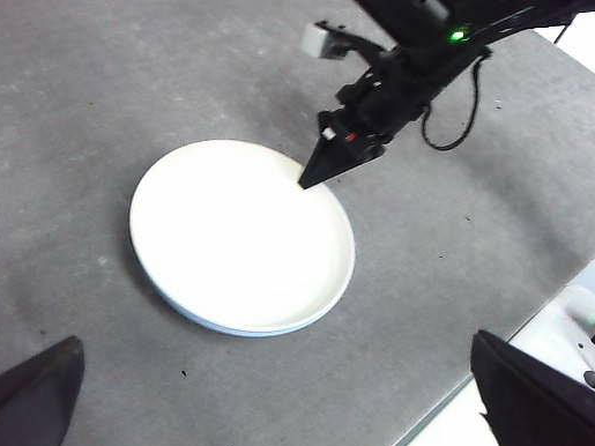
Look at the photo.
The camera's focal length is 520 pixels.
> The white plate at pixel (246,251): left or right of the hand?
left
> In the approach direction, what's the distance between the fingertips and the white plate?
0.363 metres or so.
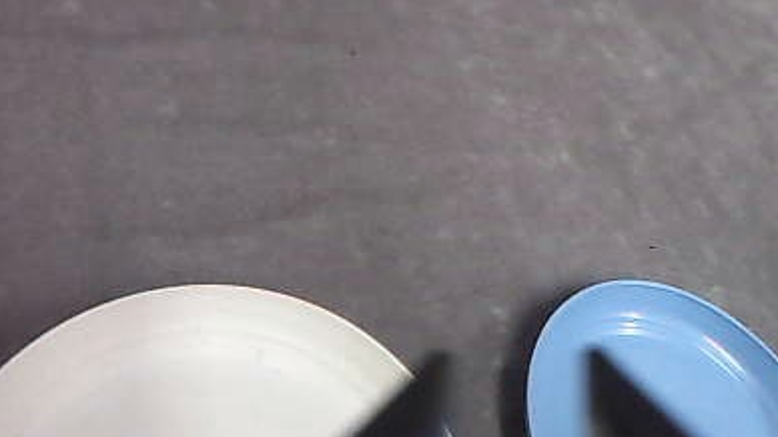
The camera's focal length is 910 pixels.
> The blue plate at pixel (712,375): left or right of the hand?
right
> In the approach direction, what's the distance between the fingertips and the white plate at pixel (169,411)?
0.210 metres or so.
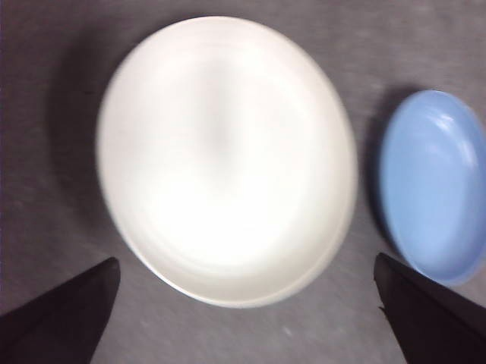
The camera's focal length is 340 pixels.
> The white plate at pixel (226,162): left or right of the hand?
left
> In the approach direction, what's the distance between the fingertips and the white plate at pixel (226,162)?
0.152 metres or so.
